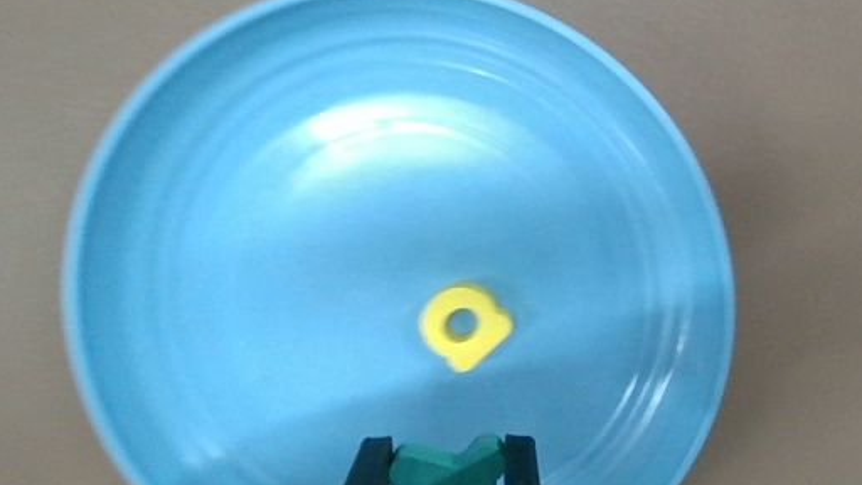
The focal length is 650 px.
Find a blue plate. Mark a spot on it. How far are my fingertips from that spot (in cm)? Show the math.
Where the fingertips would meet: at (445, 474), depth ≈ 16.4 cm
Blue plate: at (364, 145), depth ≈ 20.2 cm
Forward = object depth − fingertip depth = 20.2 − 16.4 = 3.8 cm
Right of the fingertips ≈ -2.8 cm
Down from the fingertips ≈ -8.8 cm
Straight-line distance = √(forward² + right² + down²) = √(3.8² + (-2.8)² + (-8.8)²) = 10.0 cm
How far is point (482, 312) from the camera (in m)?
0.21
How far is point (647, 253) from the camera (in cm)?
19.9
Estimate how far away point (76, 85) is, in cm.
20.6
